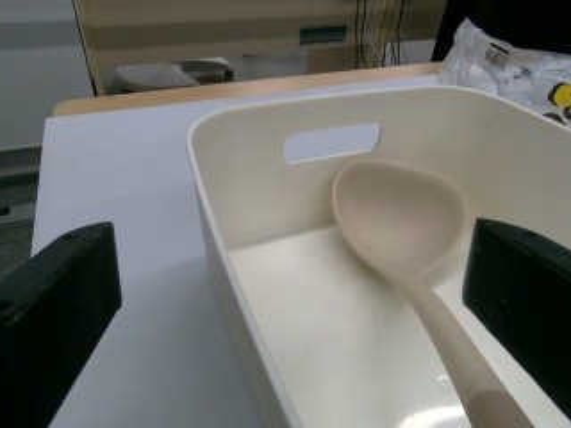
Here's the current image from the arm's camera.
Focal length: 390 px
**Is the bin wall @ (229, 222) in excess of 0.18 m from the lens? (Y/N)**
Y

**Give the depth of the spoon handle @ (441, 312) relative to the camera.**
0.170 m

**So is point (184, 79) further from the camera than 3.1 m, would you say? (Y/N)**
N

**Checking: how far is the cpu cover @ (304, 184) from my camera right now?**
No cpu cover in view, so I can't say.

